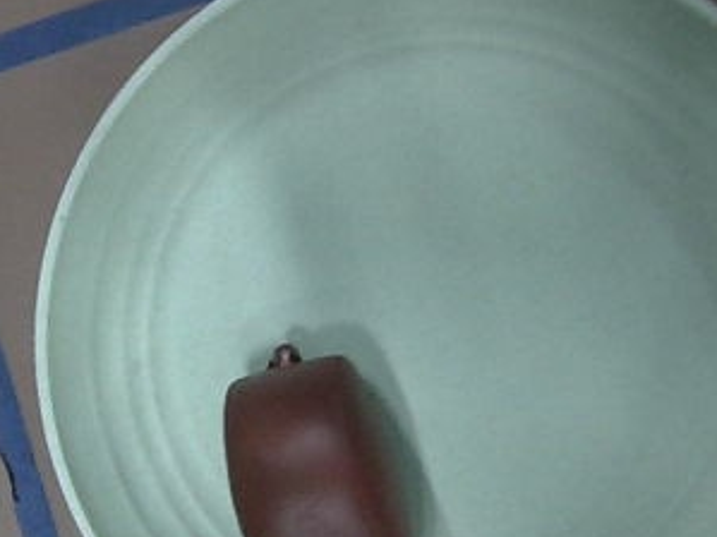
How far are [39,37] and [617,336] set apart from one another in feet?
0.561

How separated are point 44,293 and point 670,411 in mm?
159

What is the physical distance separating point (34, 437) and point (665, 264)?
6.83 inches

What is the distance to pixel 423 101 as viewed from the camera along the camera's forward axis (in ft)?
0.931

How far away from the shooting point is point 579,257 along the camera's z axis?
0.925 feet

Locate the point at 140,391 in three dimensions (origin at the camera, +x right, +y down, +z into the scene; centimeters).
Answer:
(-5.8, 3.3, 29.2)

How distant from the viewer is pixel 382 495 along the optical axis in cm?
26.1

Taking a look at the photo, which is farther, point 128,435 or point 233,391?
point 128,435

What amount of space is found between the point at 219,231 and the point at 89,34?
0.064 metres

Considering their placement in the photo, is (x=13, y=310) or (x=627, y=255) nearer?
(x=627, y=255)

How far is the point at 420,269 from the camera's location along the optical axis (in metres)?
0.287

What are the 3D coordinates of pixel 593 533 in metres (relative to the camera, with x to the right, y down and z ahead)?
(0.059, 0.067, 0.285)

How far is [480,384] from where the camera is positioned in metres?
0.287

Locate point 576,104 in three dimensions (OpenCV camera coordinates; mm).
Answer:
(53, -40, 279)

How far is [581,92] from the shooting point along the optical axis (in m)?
0.278

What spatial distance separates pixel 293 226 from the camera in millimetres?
289

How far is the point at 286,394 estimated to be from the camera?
262 millimetres

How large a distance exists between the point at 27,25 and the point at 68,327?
3.31 inches

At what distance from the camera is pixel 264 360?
292 mm

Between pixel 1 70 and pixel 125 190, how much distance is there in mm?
54
